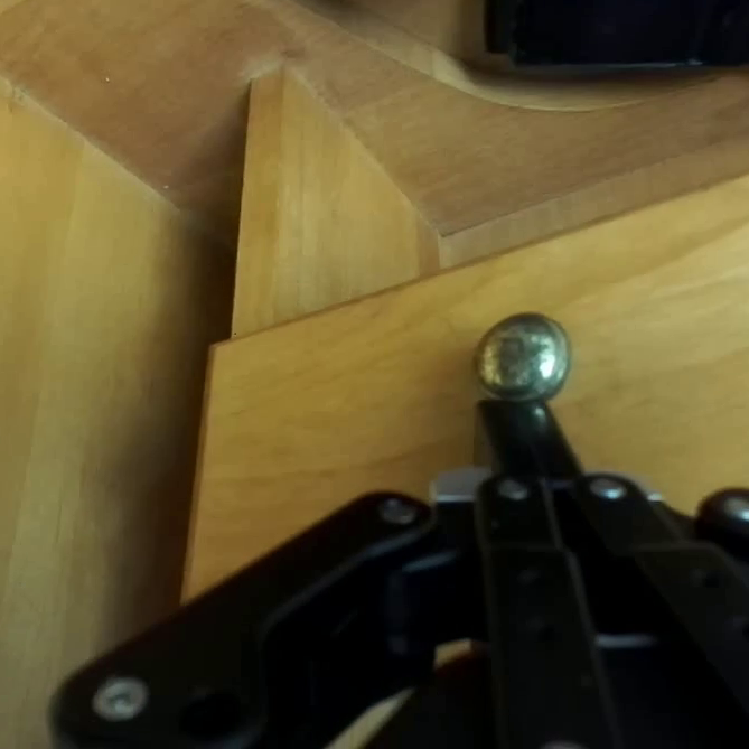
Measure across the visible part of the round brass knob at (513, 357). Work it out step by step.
Real span ≈ 2.0 cm
Edges: (477, 357), (570, 357)
Apparent span = 570 − 477 = 93 px
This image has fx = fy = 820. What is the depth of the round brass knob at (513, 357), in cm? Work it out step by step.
Depth = focal length × real span ÷ apparent span = 820 × 2.0 ÷ 93 = 17.6 cm
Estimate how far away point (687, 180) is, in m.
0.391
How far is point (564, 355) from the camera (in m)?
0.181
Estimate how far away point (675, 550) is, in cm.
10.3
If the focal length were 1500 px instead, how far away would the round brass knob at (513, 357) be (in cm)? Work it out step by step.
Depth = focal length × real span ÷ apparent span = 1500 × 2.0 ÷ 93 = 32.3 cm
